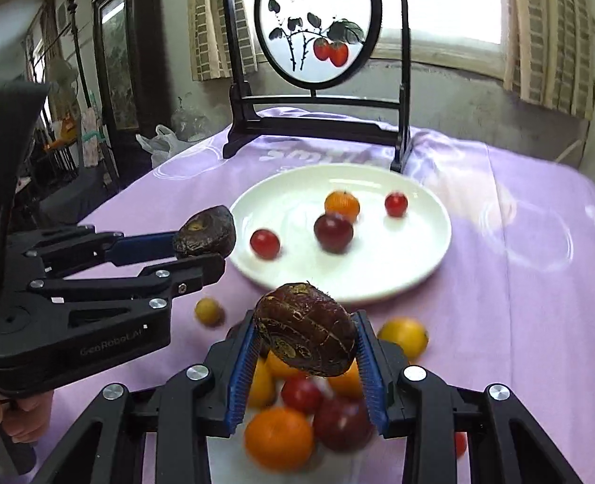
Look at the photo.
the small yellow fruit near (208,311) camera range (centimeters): 24.9
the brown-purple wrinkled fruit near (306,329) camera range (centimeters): 9.5
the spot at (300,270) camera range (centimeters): 29.4
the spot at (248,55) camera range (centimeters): 103.1
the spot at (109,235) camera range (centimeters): 15.5
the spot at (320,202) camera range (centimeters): 38.8
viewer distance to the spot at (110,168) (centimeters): 161.8
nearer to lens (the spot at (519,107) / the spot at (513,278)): spot at (513,278)
